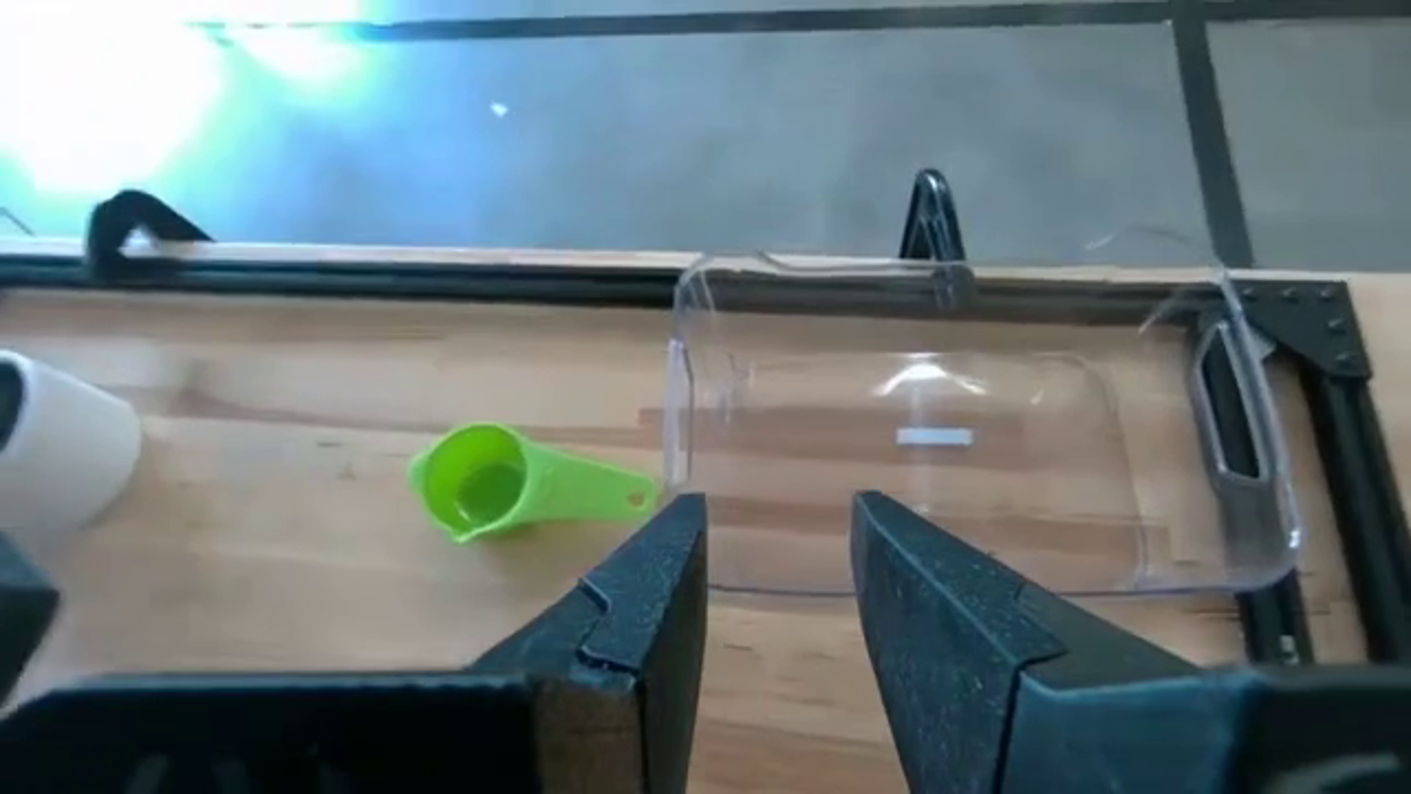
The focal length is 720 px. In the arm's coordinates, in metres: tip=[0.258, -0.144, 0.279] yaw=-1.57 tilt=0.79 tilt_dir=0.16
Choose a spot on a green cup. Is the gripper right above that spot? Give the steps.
Green cup: at (497, 484)
Where the gripper would land: (830, 658)
Offset right in the picture ≈ -0.193 m
Offset up in the picture ≈ 0.099 m
Picture right, in the arm's axes = (cos(yaw), sin(yaw)) = (cos(-1.57), sin(-1.57)) = (0.001, -1.000)
Picture up, in the arm's axes = (-sin(yaw), cos(yaw)) = (1.000, 0.001)
Move = offset right * picture right + offset up * picture up = -0.193 * (0.001, -1.000) + 0.099 * (1.000, 0.001) = (0.099, 0.193) m
Target = tip + move = (0.258, -0.144) + (0.099, 0.193) = (0.357, 0.049) m
Length of the move = sqrt(0.099^2 + 0.193^2) = 0.217 m
Lined up (within 0.02 m)? 0.217 >= 0.02, so no
